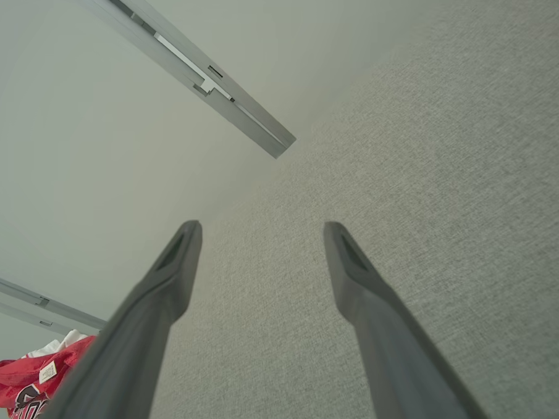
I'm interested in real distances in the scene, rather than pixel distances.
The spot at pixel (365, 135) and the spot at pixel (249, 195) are 7.7 inches apart.
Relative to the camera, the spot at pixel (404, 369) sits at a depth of 2.5 inches.
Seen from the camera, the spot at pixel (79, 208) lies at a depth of 31.6 inches.
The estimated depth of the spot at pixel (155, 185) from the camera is 30.8 inches.
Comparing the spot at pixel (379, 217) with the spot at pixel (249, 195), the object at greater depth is the spot at pixel (249, 195).
